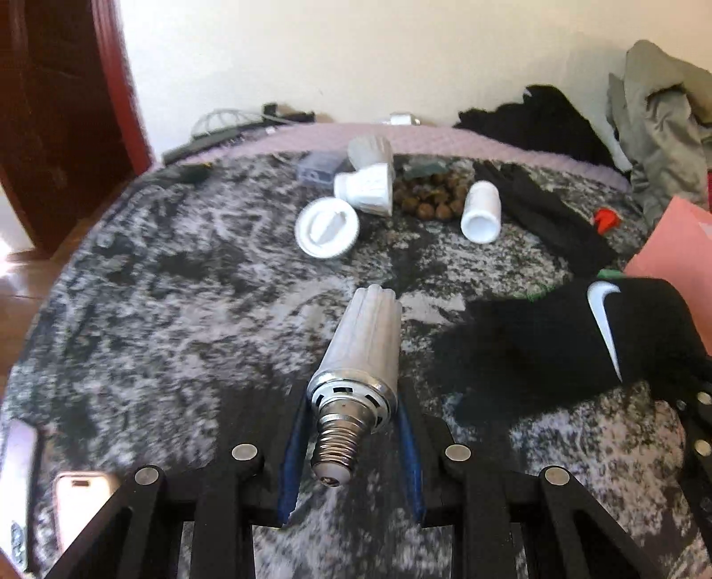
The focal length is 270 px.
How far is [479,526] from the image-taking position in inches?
1.87

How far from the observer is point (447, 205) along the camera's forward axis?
31.7 cm

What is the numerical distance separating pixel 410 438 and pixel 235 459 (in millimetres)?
52

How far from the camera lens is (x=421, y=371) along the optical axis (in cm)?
21.5

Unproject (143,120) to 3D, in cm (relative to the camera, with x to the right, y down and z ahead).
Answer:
(-57.1, -50.1, 58.8)

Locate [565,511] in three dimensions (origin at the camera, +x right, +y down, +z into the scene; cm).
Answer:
(5.2, 5.1, 4.4)

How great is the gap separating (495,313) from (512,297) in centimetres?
2.9

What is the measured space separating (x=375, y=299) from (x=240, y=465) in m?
0.101

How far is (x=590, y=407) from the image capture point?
172mm

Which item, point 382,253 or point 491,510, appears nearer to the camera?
point 491,510

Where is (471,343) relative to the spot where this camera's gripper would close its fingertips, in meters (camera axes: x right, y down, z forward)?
(0.099, 0.001, 0.094)

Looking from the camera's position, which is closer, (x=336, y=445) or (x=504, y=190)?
(x=336, y=445)

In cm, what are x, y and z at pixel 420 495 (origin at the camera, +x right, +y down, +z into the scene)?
(1.9, 5.1, 6.4)

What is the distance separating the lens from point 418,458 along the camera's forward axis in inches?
2.95

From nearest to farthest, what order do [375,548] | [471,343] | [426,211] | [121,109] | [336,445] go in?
1. [336,445]
2. [375,548]
3. [471,343]
4. [426,211]
5. [121,109]

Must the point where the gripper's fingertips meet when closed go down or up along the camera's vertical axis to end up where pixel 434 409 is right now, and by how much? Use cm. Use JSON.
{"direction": "down", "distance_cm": 4.3}

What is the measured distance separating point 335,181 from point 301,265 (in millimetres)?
103

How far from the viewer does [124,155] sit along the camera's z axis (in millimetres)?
660

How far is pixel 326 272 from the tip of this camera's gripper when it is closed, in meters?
0.167

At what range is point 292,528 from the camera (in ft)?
0.498

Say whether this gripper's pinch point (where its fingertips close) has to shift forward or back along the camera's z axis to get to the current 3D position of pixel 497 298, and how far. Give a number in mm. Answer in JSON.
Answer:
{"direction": "forward", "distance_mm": 119}

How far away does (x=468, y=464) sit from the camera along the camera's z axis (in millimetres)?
69

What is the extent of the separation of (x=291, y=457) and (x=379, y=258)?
9.34 inches

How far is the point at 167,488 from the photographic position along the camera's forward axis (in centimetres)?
5.9

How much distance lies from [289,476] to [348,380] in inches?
1.52

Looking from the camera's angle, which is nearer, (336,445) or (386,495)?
(336,445)

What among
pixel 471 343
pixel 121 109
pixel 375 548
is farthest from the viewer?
pixel 121 109
